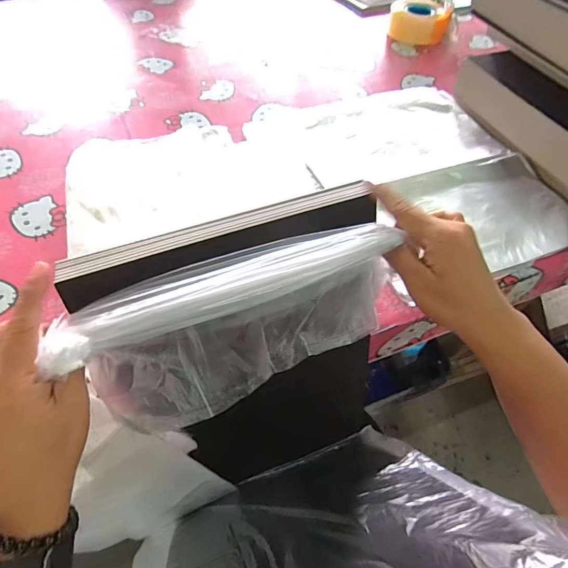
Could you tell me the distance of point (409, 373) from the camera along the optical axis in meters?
1.02

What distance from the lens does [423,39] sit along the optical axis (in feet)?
2.90

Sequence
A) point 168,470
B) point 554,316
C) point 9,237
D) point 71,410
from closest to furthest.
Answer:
point 71,410 < point 168,470 < point 9,237 < point 554,316

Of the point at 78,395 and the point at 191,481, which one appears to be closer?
the point at 78,395

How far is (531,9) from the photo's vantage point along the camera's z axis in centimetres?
56.5

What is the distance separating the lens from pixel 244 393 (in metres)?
0.30

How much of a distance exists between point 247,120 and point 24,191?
38.2 cm

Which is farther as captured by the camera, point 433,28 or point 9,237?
point 433,28

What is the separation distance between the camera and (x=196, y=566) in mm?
342

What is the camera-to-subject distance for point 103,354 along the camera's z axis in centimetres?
27.5

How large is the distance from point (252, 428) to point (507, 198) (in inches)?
22.14

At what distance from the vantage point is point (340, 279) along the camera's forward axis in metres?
0.32

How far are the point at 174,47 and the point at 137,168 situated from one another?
465 millimetres

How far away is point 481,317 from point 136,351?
24.6cm

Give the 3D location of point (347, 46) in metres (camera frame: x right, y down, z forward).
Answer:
(0.144, -0.548, 0.904)

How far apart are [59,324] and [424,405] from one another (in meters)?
1.22

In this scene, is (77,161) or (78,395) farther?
(77,161)

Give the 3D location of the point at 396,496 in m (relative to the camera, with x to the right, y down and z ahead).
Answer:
(0.096, 0.181, 0.341)

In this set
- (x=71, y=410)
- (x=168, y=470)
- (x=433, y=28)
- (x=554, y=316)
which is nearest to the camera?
(x=71, y=410)

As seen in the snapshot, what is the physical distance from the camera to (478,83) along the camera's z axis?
24.40 inches

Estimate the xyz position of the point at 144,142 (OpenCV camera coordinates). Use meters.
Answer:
(-0.227, -0.230, 0.623)

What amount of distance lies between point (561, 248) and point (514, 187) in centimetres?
13.1

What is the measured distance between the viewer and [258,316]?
0.970 ft
